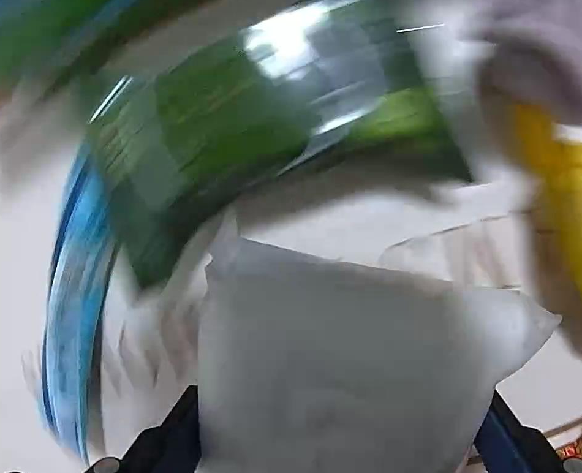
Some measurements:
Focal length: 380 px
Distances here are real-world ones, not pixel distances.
<question>Point (362,337) to point (559,447), how far? Tell me briefly.</question>
<answer>The distance is about 4.4 inches.</answer>
<question>Is it the case that point (427,369) is closer to the camera than point (559,447)? Answer yes or no.</question>
<answer>Yes</answer>
<question>Give the 3D distance separating point (353,308) and point (463,175). Tell me briefly.</question>
<answer>~2.3 inches</answer>
<question>How far is point (95,428) from point (427,369)? Tell me briefly.</question>
<answer>6.3 inches</answer>
<question>From the camera's point of view, which is nearer: point (463,175) or point (95,428)? Tell me briefly.</question>
<answer>Point (463,175).</answer>
<question>Estimate depth: point (353,308). Tell me briefly.</question>
<answer>It's about 3.5 inches away.</answer>
<question>Where along the depth axis is point (362,337), counting from the camera? Tell me briefly.</question>
<answer>I'd estimate 3.4 inches.</answer>
